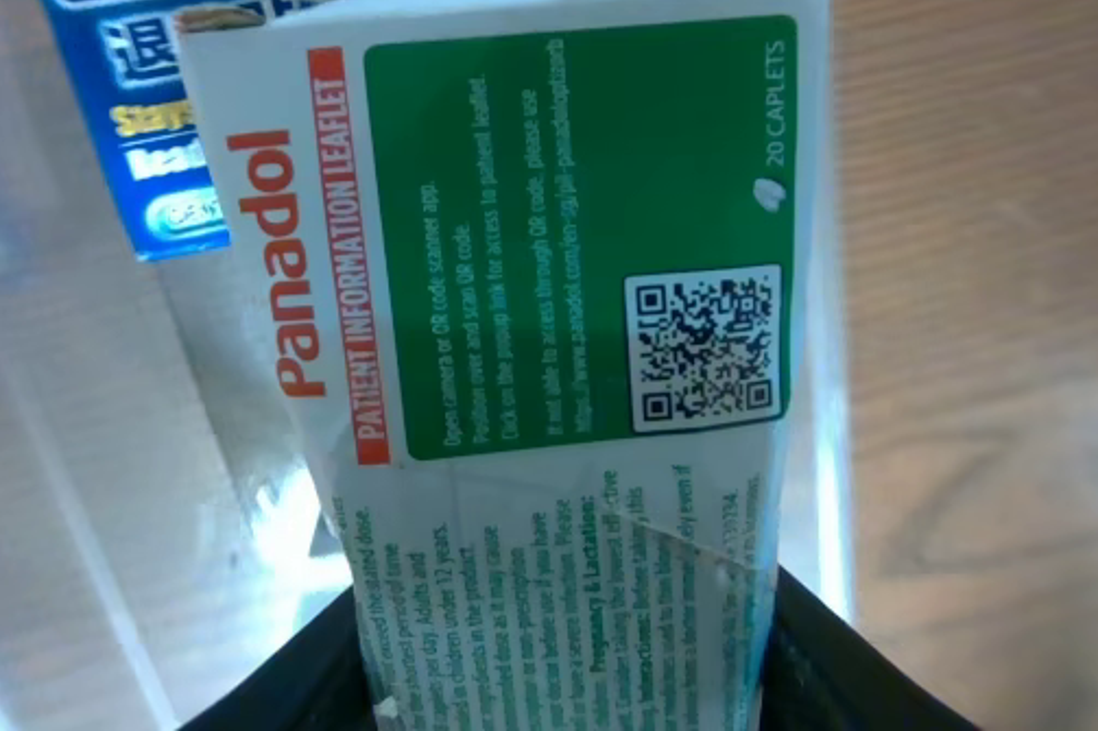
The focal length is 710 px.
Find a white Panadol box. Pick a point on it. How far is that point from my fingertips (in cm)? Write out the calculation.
Where the fingertips would meet: pixel (553, 590), depth ≈ 9.5 cm
White Panadol box: pixel (518, 156), depth ≈ 5.6 cm
Forward = object depth − fingertip depth = 5.6 − 9.5 = -3.9 cm
Right of the fingertips ≈ -0.2 cm
Down from the fingertips ≈ -4.8 cm
Straight-line distance = √(forward² + right² + down²) = √((-3.9)² + (-0.2)² + (-4.8)²) = 6.2 cm
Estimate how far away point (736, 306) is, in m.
0.061
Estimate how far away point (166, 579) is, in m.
0.195
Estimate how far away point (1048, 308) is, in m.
0.237
